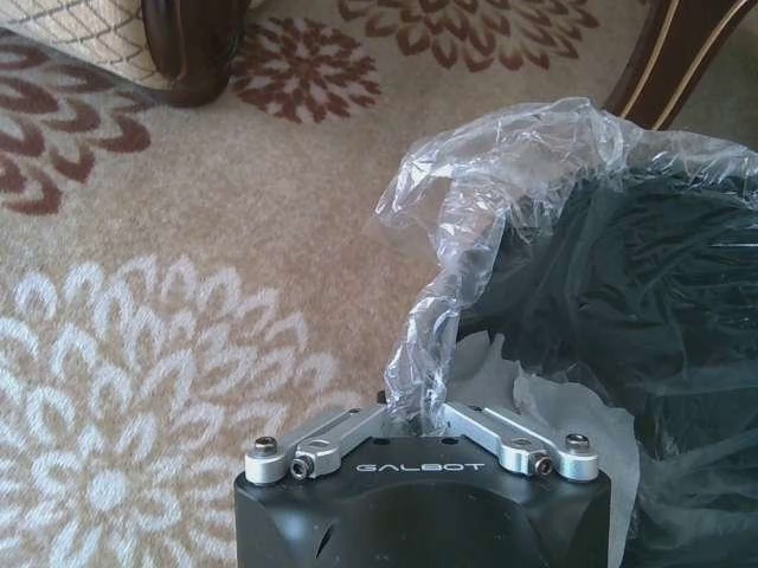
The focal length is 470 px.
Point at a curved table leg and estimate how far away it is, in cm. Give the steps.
Position in the image: (685, 32)
Edge pixels: (643, 27), (703, 70)
Size in the image = sqrt((703 - 643)^2 + (70 - 27)^2) = 74 px
Actual size ≈ 7.9 cm
Depth = focal length * actual size / size in the image = 470 * 7.9 / 74 = 50.2 cm
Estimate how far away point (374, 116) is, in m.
0.646
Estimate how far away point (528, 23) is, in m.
0.829
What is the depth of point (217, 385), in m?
0.440
